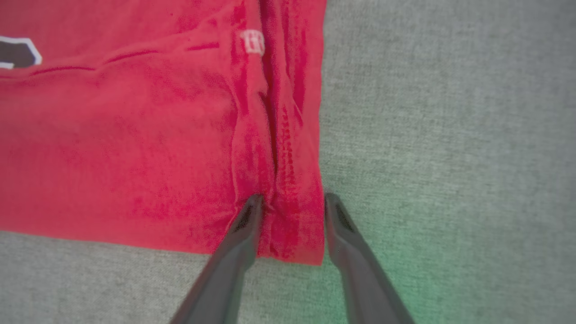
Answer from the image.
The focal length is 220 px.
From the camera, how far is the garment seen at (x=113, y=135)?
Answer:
10.3 centimetres
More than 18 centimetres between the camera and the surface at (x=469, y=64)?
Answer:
no
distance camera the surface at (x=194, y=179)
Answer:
10.2 centimetres
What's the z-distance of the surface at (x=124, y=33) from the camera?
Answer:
10.5 centimetres
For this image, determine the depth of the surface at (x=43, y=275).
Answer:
10.8 centimetres
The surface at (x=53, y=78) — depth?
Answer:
10.6 centimetres
